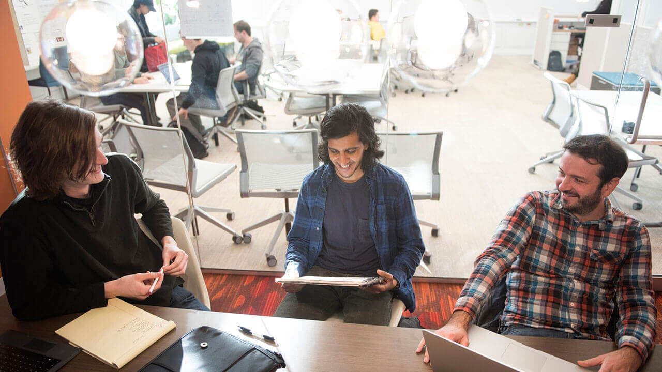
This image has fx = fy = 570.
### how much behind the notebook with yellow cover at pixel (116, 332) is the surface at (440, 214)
Approx. 4.8 feet

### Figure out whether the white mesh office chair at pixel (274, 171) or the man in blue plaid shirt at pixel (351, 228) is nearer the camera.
The man in blue plaid shirt

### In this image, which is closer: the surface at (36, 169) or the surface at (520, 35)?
The surface at (36, 169)

